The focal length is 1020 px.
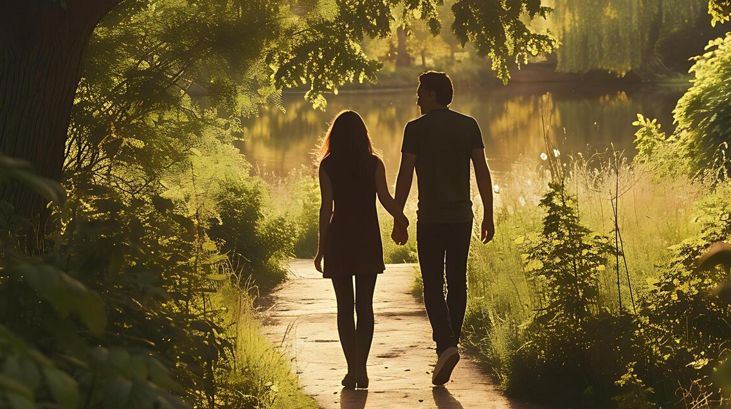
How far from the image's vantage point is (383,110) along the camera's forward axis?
171 ft

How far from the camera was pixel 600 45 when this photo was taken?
138 feet

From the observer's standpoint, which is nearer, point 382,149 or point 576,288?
point 576,288

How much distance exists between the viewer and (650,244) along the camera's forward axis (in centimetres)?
985

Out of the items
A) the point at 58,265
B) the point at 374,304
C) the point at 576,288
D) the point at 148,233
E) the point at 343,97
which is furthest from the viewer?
the point at 343,97

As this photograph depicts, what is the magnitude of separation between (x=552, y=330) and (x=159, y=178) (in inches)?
197

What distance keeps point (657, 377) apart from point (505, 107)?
45.7m

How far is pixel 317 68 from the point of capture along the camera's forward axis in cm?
940

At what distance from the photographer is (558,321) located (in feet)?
21.8

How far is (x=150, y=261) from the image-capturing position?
13.3 ft

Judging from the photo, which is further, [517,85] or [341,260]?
[517,85]

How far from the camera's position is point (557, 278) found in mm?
6635

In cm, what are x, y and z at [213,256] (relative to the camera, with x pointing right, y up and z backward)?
(-71, -24, -475)

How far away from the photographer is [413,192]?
789 inches

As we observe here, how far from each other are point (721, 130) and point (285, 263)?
663 cm

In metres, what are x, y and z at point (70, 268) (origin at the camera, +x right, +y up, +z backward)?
(-0.74, -0.16, -2.55)

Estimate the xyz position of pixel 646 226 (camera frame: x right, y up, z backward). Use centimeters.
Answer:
(296, -24, -1072)

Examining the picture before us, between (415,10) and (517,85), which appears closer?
(415,10)

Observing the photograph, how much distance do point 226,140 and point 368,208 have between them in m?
7.10

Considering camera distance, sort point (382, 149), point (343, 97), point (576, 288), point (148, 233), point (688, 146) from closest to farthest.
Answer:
1. point (148, 233)
2. point (576, 288)
3. point (688, 146)
4. point (382, 149)
5. point (343, 97)

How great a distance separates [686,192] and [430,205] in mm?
6778

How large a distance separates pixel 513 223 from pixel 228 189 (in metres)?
4.25

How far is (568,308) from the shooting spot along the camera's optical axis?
660 cm
